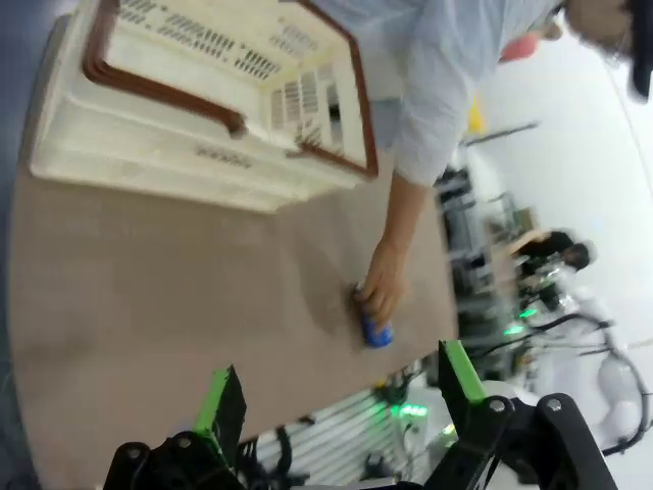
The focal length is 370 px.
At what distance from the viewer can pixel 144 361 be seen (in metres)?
0.395

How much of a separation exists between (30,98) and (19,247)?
0.180 metres

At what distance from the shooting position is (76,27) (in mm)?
303

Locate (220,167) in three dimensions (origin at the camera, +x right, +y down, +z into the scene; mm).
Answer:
(-119, -92, 391)

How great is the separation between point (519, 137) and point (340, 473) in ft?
14.929

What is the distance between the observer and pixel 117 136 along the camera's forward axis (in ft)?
0.920

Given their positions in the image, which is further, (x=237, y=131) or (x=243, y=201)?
(x=243, y=201)

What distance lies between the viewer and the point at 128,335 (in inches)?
15.19

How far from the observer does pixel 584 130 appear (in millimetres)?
3591

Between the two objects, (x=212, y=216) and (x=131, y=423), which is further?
(x=212, y=216)

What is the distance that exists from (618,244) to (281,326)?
14.649ft

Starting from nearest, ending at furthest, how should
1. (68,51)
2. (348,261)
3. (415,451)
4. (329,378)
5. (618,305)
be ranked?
(68,51)
(329,378)
(348,261)
(415,451)
(618,305)

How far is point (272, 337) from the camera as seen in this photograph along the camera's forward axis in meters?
0.565

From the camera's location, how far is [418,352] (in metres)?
0.939

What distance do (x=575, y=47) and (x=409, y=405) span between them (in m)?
4.959

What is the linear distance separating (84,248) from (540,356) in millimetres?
3147

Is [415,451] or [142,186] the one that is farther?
[415,451]

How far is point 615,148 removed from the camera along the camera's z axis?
10.995ft

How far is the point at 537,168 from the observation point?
400.4 centimetres

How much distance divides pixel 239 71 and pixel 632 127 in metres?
4.774

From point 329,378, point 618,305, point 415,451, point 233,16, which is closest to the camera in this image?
point 233,16

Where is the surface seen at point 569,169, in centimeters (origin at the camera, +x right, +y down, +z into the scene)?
(292.8, -98.3, 374.3)

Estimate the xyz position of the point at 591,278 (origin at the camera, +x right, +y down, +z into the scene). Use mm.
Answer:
(3118, 320, 3602)
